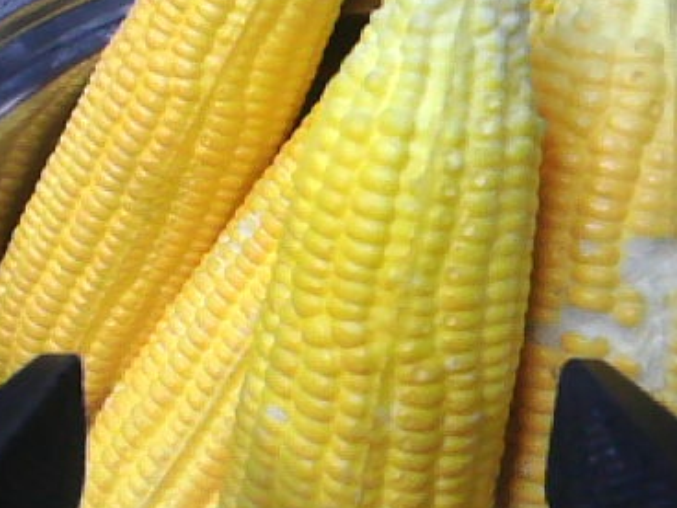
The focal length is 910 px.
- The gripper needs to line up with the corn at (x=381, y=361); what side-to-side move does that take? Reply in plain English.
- Looks like 9 mm to the right.
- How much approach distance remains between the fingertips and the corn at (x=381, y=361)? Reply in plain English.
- Estimated 29 mm.
